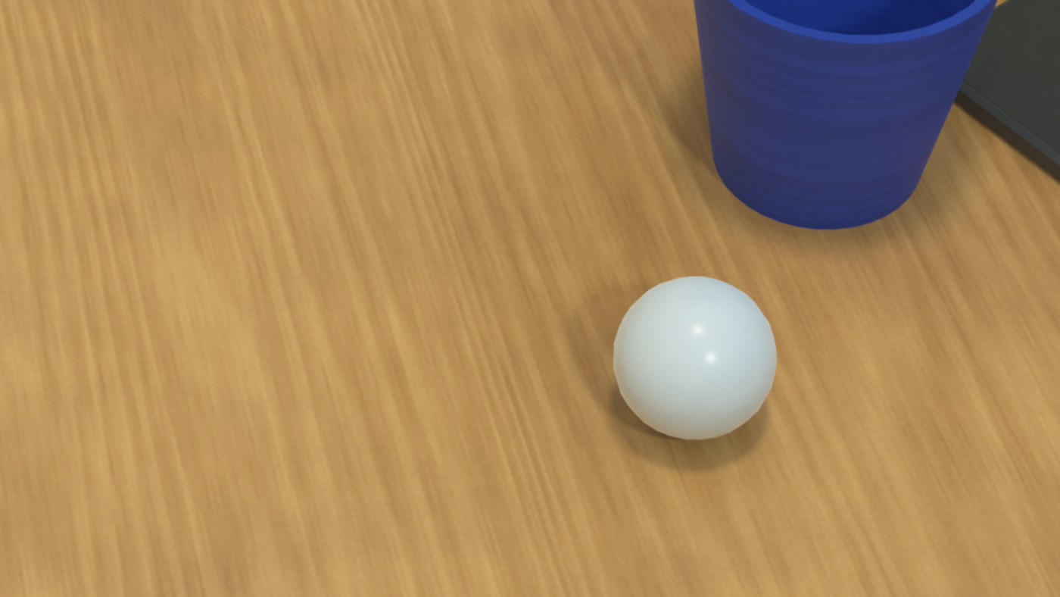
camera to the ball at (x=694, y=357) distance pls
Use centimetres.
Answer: 57.2 centimeters
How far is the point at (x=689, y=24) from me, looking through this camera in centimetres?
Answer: 70.5 centimeters
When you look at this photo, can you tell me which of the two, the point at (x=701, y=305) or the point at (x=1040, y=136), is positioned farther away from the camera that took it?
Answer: the point at (x=1040, y=136)
